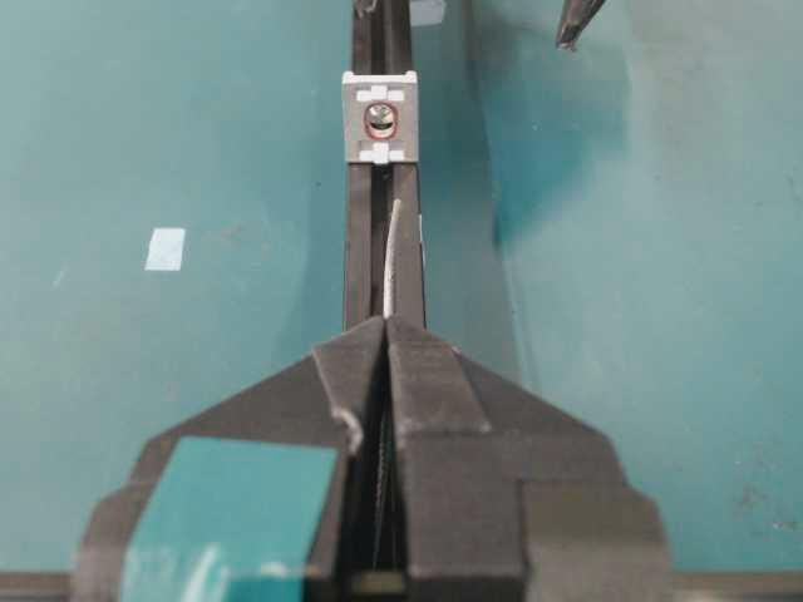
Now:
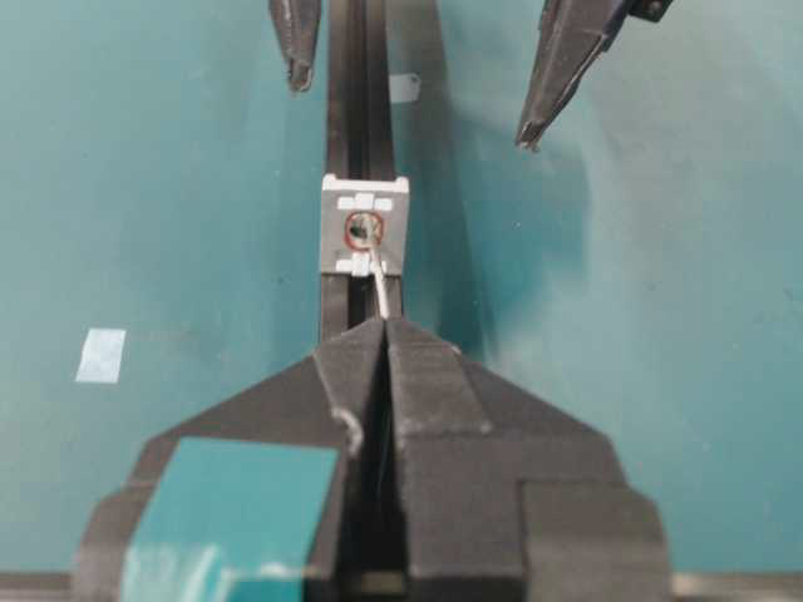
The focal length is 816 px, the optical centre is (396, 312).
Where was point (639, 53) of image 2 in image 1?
out of view
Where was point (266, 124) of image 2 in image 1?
[303, 49]
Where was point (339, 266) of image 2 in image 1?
[362, 156]
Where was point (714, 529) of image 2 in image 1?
[705, 380]
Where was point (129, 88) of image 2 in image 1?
[180, 23]
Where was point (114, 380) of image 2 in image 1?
[177, 269]
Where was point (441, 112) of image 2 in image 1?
[464, 30]
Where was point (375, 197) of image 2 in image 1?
[388, 89]
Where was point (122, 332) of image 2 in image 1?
[182, 231]
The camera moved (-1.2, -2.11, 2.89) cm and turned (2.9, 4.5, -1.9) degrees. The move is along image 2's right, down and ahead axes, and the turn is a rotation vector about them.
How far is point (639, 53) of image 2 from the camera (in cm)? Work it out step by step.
In image 1: out of view, so can't triangulate
Estimated depth: about 34.8 cm
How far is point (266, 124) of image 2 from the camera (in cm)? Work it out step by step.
In image 1: (303, 49)
Lens distortion: small
With the camera's turn undone = (303, 49) rotated by (-2.9, -4.5, 1.9) degrees = (247, 87)
Parallax in y = 87 - 124 = -37 px
Pixels from centre = 87 - 312 = -225 px
Depth = (focal length * move down - pixels from centre * move ahead) / parallax = (816 * (-2.11) - (-225) * 2.89) / (-37) = (-1721.76 - (-650.25)) / (-37) = -1071.51 / (-37) = 29.0 cm
